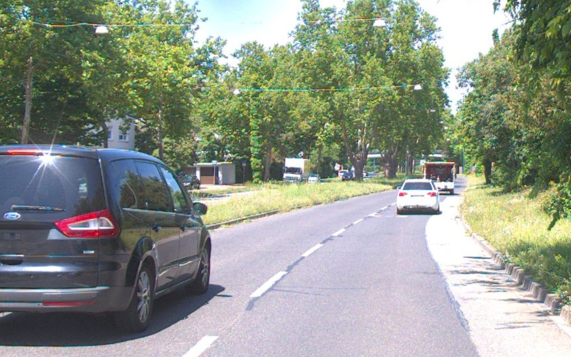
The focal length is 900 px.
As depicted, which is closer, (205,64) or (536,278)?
(536,278)

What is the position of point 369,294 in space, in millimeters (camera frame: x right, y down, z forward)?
(1124, 1469, 11980)

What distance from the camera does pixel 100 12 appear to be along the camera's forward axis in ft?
181

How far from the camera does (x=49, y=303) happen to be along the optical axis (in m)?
7.39

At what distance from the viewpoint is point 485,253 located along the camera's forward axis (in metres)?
19.0

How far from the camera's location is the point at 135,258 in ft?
27.9

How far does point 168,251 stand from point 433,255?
958cm

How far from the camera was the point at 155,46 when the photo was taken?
6081cm

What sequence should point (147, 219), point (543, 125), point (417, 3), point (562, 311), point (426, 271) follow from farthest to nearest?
1. point (543, 125)
2. point (426, 271)
3. point (417, 3)
4. point (562, 311)
5. point (147, 219)

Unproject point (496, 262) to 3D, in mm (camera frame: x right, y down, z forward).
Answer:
(3941, 1501, 16641)

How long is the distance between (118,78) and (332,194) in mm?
13714

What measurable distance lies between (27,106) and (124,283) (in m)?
39.4

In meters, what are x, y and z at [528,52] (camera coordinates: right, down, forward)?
(3.12, -1.55, 11.38)

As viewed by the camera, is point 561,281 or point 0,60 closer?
point 561,281

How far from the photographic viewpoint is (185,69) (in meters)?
56.3

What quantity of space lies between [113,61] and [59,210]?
134 feet

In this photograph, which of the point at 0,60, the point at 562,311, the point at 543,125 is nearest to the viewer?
the point at 562,311

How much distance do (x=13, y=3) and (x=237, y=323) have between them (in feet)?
117

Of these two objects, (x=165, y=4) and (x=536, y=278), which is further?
(x=165, y=4)

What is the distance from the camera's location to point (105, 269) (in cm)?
777

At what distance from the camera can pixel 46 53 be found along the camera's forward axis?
44.6m

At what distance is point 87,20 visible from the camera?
160 feet

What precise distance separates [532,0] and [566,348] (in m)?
5.25
